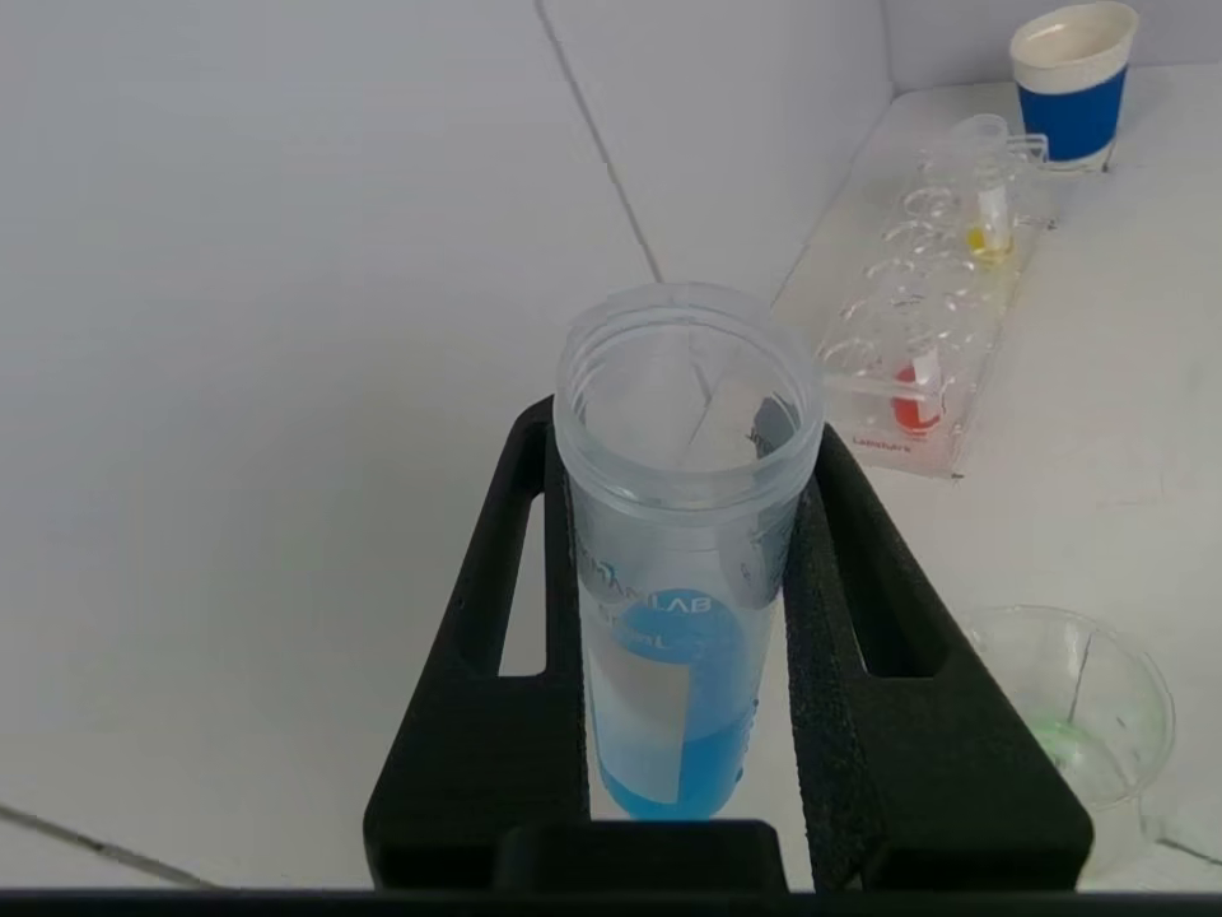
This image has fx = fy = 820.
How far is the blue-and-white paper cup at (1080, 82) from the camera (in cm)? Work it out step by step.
True size ≈ 7.8 cm
Endpoints: (1013, 69), (1121, 91)
Size in the image = √((1121 − 1013)² + (91 − 69)²) = 110 px
Distance = focal length × true size / size in the image = 820 × 7.8 / 110 = 58.1 cm
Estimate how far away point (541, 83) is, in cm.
42.3
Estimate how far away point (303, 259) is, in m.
0.343
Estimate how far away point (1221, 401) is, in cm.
46.9
